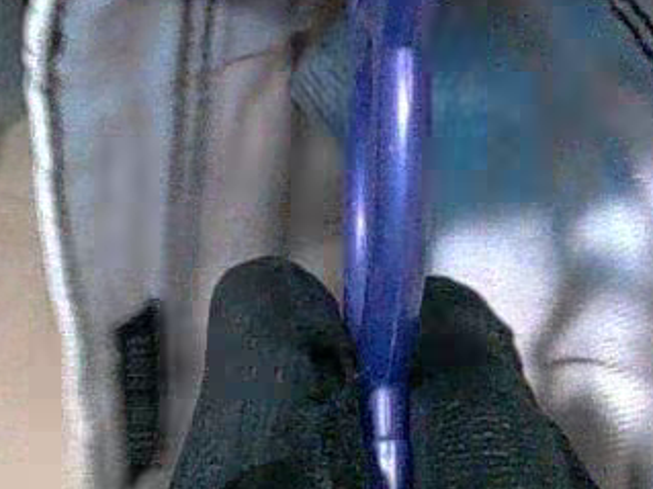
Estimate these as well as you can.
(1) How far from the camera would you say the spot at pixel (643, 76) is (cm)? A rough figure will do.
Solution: It's about 11 centimeters away.
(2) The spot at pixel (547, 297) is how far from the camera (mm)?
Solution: Roughly 131 millimeters.
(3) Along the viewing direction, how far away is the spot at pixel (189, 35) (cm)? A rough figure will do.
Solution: Looks like 12 centimeters.
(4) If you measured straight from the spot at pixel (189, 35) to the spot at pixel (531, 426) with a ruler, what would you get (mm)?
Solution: Around 83 millimeters.
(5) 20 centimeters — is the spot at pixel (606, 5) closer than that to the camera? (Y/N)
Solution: Y
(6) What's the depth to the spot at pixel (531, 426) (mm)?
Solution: Maybe 68 millimeters.
